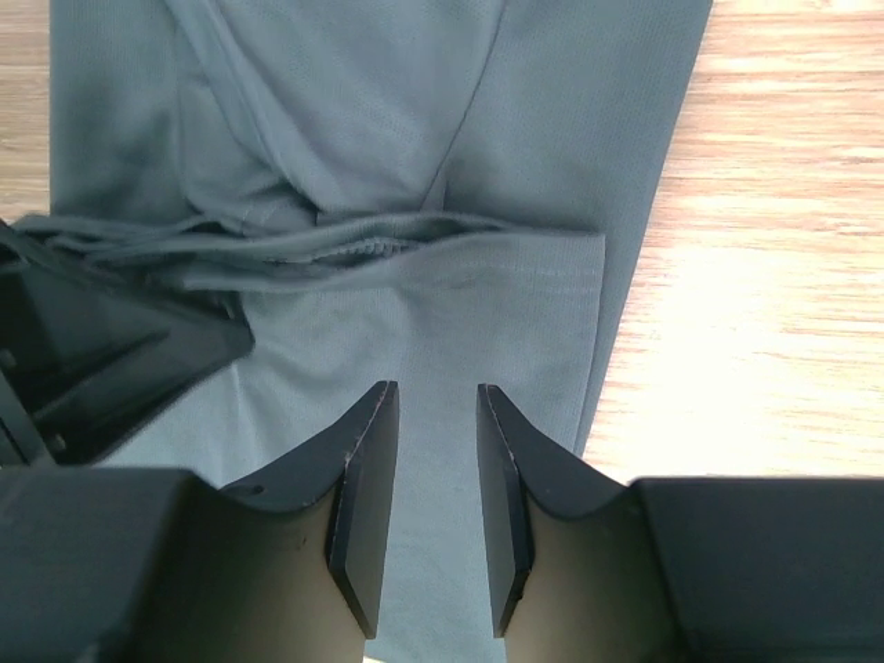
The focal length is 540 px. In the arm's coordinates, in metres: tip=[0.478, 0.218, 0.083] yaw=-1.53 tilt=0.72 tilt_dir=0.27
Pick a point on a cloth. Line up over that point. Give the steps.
Cloth: pixel (416, 180)
Spot straight below the gripper: (462, 358)
Offset right in the picture ≈ -0.016 m
Offset up in the picture ≈ 0.063 m
Picture right, in the arm's axes = (cos(yaw), sin(yaw)) = (cos(-1.53), sin(-1.53)) = (0.041, -0.999)
Picture up, in the arm's axes = (-sin(yaw), cos(yaw)) = (0.999, 0.041)
Move = offset right * picture right + offset up * picture up = -0.016 * (0.041, -0.999) + 0.063 * (0.999, 0.041) = (0.062, 0.019) m
Goal = tip + move = (0.478, 0.218) + (0.062, 0.019) = (0.540, 0.237) m
Distance to move = sqrt(0.062^2 + 0.019^2) = 0.065 m
Lined up before the move (within 0.02 m)? 0.065 >= 0.02, so no
